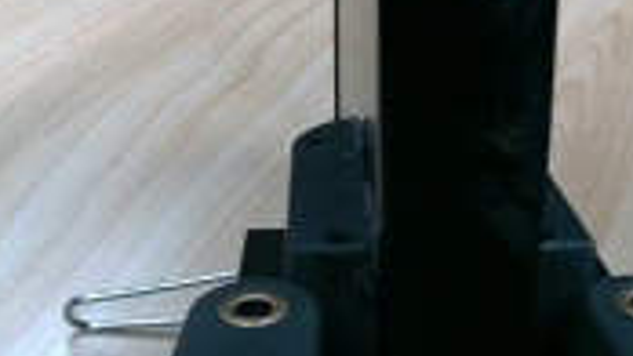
What's the range from the camera to the point at [405, 168]?
=> about 0.070 meters
Given the point at [620, 267] and the point at [271, 277], return the one farther from the camera.
=> the point at [620, 267]
Tell me how far into the scene the point at [292, 9] sits, measured from the camera.
=> about 0.353 meters
Work out how far the point at [220, 89] is from the camera's viewpoint.
=> about 0.302 meters
Which object, the point at [420, 303] or the point at [212, 59], has more distance to the camera?
=> the point at [212, 59]
What distance separates the point at [271, 277] from the point at [620, 267]?
=> about 0.199 meters
